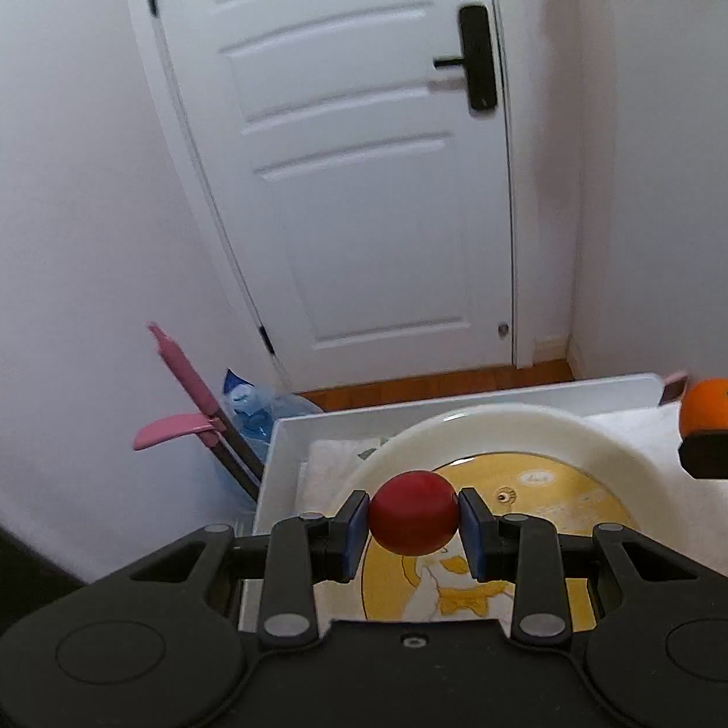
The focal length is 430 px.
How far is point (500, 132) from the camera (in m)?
0.868
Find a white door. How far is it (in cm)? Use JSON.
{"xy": [363, 174], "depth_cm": 94.0}
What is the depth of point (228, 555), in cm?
8.6
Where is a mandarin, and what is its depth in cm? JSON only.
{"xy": [720, 406], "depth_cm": 13.4}
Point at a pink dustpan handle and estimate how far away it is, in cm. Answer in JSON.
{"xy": [189, 377], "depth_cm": 36.4}
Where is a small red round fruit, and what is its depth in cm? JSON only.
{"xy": [413, 511], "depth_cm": 13.4}
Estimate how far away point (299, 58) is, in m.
0.714
